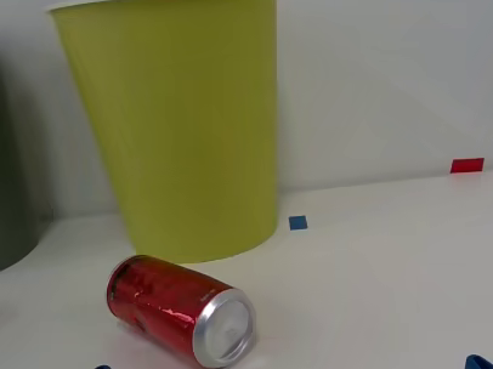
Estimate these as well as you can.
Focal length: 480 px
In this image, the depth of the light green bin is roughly 39.1 cm.
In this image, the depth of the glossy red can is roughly 29.4 cm.
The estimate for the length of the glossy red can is 11.2 cm.
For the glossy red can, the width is 5.4 cm.
